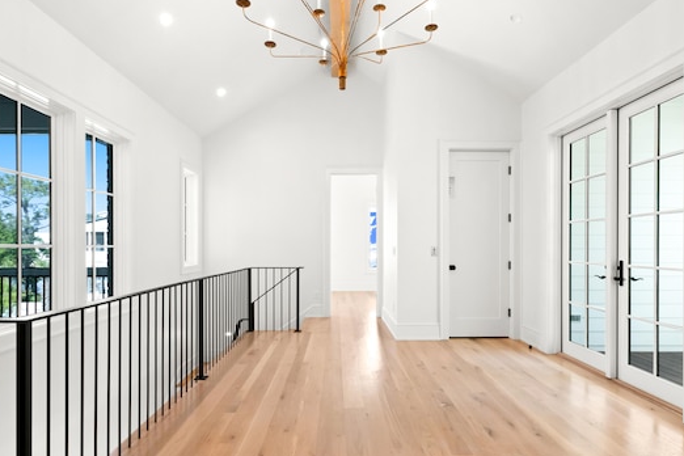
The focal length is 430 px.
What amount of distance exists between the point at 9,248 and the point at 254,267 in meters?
3.61

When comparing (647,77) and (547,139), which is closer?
(647,77)

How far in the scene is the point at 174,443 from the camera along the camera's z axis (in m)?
2.36

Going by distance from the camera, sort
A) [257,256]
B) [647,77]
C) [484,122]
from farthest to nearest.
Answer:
[257,256], [484,122], [647,77]

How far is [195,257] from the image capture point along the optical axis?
6427mm

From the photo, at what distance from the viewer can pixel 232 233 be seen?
21.9 feet

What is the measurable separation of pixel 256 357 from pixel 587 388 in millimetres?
2920

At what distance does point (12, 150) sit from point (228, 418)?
92.7 inches

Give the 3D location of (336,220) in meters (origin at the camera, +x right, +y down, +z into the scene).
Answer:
(-0.16, -0.17, 10.92)

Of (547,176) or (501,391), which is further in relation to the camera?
(547,176)

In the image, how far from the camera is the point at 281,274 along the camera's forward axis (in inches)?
261

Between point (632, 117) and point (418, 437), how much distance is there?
296 centimetres

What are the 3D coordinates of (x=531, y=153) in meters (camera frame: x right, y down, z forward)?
(2.12, -0.83, 4.91)

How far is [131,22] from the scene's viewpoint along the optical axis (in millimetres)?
3531

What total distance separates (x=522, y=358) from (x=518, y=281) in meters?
1.10

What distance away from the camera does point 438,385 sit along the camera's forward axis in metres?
3.41

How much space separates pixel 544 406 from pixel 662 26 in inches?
106

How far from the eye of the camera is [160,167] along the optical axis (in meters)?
5.10

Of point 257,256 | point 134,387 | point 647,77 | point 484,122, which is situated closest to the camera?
point 647,77

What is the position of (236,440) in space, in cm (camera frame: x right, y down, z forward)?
(-60, 120, 241)

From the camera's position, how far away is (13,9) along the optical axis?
2.71 m

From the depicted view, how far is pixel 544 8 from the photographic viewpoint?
3662mm
